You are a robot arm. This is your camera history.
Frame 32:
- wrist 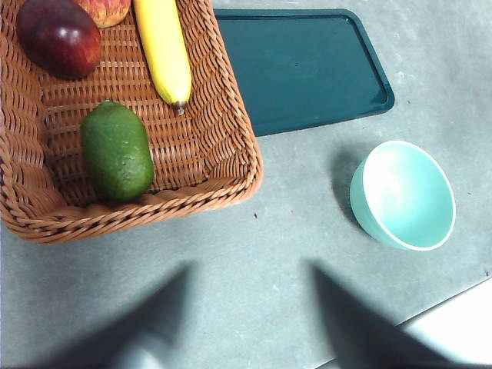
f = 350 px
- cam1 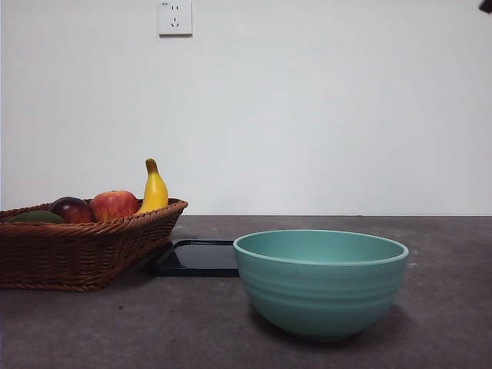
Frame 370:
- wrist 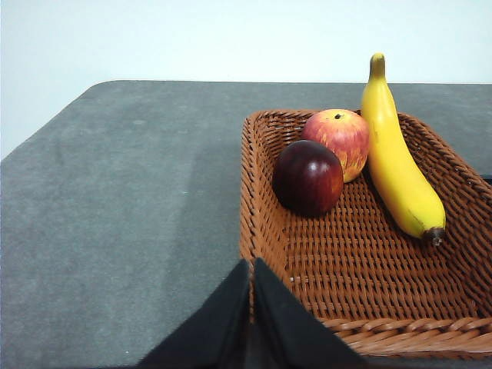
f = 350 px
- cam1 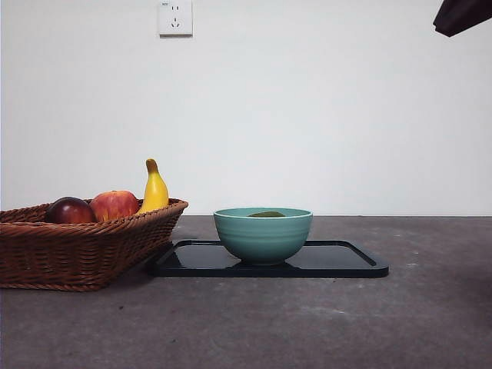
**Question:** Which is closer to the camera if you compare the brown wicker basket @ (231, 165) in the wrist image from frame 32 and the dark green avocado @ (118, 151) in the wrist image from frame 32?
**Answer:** the dark green avocado

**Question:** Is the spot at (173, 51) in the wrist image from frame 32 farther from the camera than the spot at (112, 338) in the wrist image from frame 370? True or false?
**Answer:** true

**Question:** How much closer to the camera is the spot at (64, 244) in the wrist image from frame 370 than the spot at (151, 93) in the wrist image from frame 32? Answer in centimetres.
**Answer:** 5.2 centimetres

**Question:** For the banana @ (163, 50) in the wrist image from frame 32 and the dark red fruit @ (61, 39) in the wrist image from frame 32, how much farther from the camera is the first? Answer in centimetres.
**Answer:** 5.0 centimetres

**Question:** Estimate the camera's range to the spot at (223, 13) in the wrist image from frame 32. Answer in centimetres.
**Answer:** 42.6 centimetres

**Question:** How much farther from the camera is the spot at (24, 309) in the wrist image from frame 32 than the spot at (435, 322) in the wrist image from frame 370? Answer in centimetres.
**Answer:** 9.1 centimetres

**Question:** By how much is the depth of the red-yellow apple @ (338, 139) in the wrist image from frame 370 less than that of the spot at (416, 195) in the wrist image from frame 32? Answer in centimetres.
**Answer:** 8.7 centimetres

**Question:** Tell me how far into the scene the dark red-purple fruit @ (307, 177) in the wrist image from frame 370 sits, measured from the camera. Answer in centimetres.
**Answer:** 29.8 centimetres

